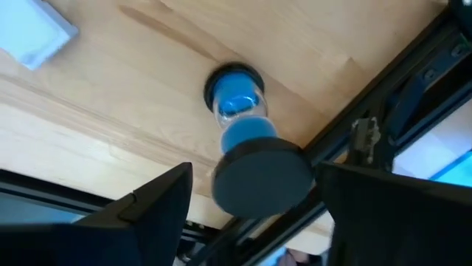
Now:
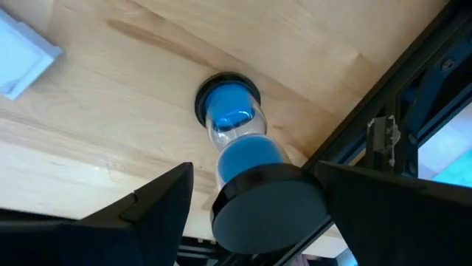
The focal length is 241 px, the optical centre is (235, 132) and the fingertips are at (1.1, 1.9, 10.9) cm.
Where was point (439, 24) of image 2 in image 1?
[429, 33]
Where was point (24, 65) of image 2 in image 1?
[44, 39]
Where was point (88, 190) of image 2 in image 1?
[90, 162]
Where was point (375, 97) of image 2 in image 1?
[362, 100]
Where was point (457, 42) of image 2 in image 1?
[440, 53]
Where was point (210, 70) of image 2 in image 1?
[215, 62]
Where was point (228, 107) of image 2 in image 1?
[234, 92]
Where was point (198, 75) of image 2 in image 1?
[204, 67]
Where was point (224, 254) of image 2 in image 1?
[211, 238]
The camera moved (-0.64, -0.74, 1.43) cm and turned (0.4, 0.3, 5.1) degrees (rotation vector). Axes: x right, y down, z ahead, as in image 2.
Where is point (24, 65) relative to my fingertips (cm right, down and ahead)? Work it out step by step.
Match in image 1: (44, 39)
Lens distortion: small, but there's too little parallax to triangulate reliably
Estimated depth: about 11.9 cm
Right of the camera: about -10.6 cm
Down from the camera: about -3.3 cm
Offset = (right, down, depth) - fingertips = (-10.6, -3.3, 11.9) - (1.1, 1.9, 10.9) = (-11.7, -5.2, 1.0) cm
Would the fingertips close on that exact spot? no
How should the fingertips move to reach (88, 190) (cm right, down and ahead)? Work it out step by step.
Match in image 1: (90, 162)
Lens distortion: small
With the camera's turn undone = (90, 162) rotated by (-0.4, -0.3, -5.1) degrees = (91, 177)
Parallax in y = 177 - 190 = -13 px
Pixels from centre = 177 - 132 = 45 px
Depth = (focal length * move down - pixels from centre * move ahead) / parallax = (241 * (-0.74) - 45 * 1.43) / (-13) = (-178.34 - 64.35) / (-13) = -242.69 / (-13) = 18.7 cm
Right of the camera = (x - centre x) * depth / focal length = (88 - 235) * 18.7 / 241 = -11.4 cm
Down from the camera = (y - centre y) * depth / focal length = (190 - 132) * 18.7 / 241 = 4.5 cm
Offset = (right, down, depth) - fingertips = (-11.4, 4.5, 18.7) - (1.1, 1.9, 10.9) = (-12.5, 2.6, 7.8) cm
Would the fingertips close on that exact spot? no
